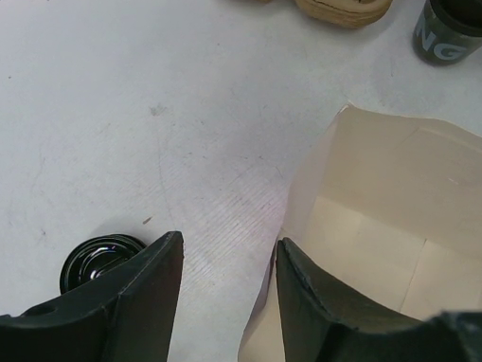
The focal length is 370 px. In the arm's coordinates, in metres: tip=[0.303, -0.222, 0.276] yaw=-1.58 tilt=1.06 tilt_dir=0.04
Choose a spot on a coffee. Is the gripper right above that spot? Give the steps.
Coffee: at (478, 12)
Going straight down, the gripper lands at: (257, 256)
Error right in the image ~ 0.192 m
Error up in the image ~ 0.205 m
Image right, in the arm's axes = (cos(yaw), sin(yaw)) = (cos(-1.58), sin(-1.58)) = (-0.009, -1.000)
Image up, in the arm's axes = (-sin(yaw), cos(yaw)) = (1.000, -0.009)
Move = error right * image right + error up * image up = 0.192 * (-0.009, -1.000) + 0.205 * (1.000, -0.009) = (0.203, -0.194) m
Goal = tip + move = (0.303, -0.222) + (0.203, -0.194) = (0.506, -0.416) m
Length of the move = sqrt(0.203**2 + (-0.194)**2) = 0.281 m
Lined up (within 0.02 m)? 0.281 >= 0.02, so no
